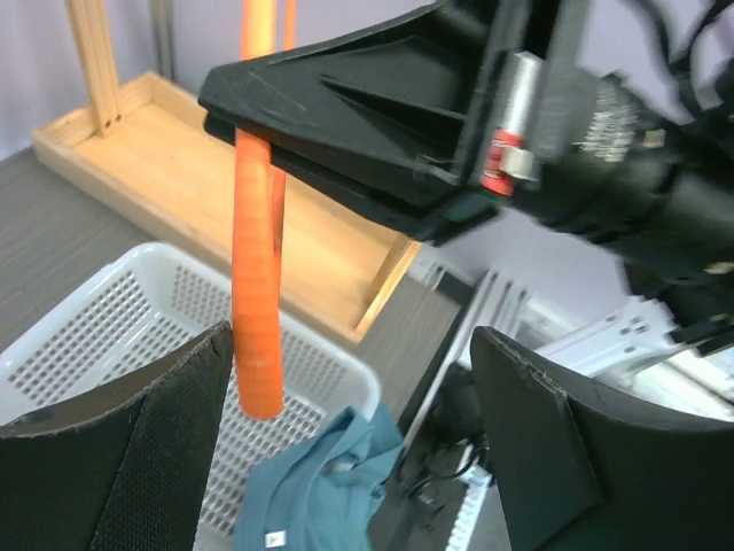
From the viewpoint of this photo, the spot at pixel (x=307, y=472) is 17.2 in away.
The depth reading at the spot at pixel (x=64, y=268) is 24.2 in.
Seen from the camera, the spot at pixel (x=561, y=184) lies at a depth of 6.3 in.
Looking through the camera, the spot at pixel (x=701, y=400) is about 31.6 in away.
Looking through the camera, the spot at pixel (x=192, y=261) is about 21.9 in away.
